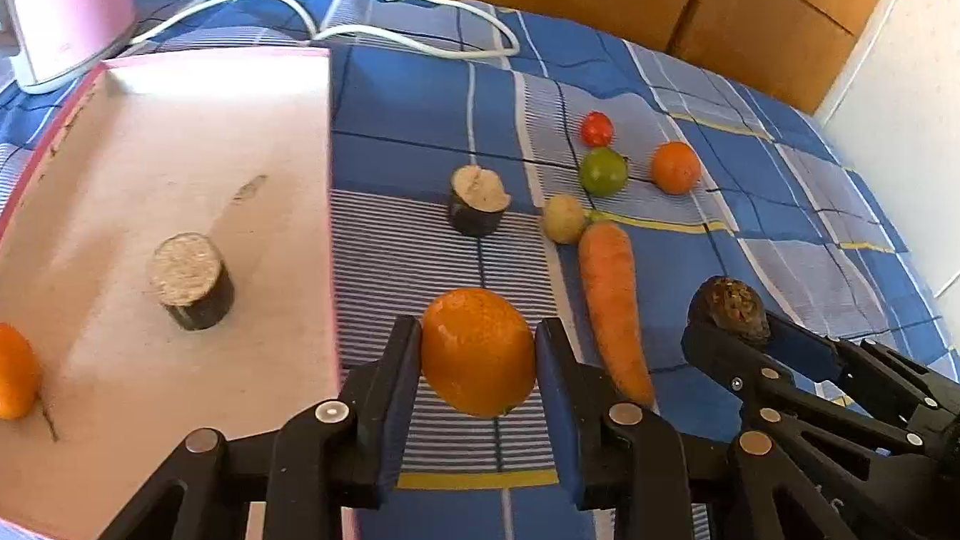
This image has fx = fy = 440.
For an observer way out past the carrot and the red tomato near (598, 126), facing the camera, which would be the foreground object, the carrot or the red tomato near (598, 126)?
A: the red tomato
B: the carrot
A
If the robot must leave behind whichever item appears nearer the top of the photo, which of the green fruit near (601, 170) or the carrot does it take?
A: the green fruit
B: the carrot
B
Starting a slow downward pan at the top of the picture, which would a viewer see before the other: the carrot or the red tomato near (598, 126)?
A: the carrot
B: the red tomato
B
